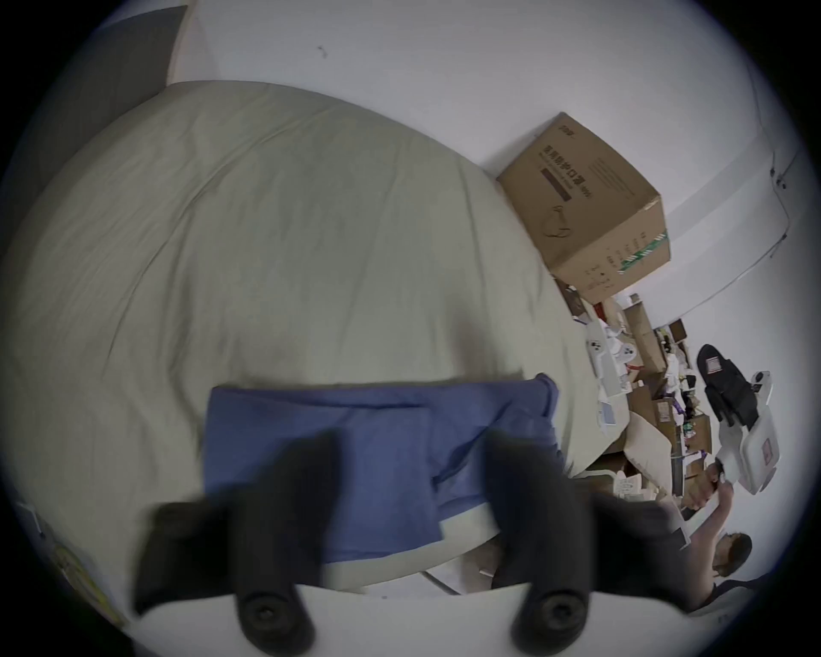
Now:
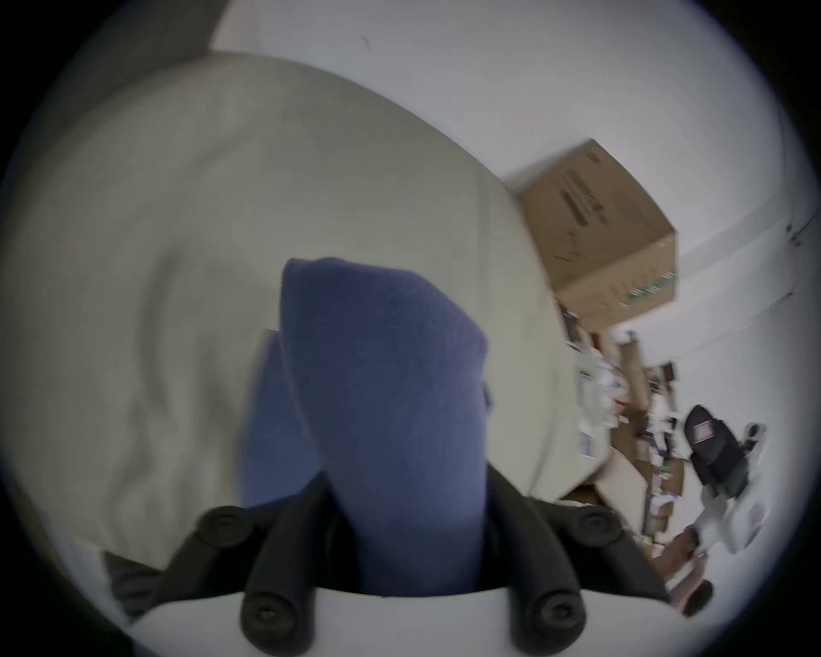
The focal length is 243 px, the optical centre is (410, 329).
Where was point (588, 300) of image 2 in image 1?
[585, 272]
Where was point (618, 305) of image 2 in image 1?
[616, 273]
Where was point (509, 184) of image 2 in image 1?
[488, 169]
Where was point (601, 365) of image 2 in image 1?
[610, 335]
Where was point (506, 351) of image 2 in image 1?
[516, 337]
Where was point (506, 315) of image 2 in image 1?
[510, 301]
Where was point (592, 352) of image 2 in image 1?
[598, 322]
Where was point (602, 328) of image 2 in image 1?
[604, 297]
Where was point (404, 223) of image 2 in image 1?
[398, 230]
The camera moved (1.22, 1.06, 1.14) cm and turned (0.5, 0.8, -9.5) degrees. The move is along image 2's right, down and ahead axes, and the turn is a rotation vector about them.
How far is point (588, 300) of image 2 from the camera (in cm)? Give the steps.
In image 1: (585, 272)
Lens distortion: too large to triangulate
Depth by eye: about 73.6 cm
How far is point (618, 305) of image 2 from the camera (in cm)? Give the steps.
In image 1: (616, 273)
Lens distortion: too large to triangulate
Depth by eye: about 74.0 cm
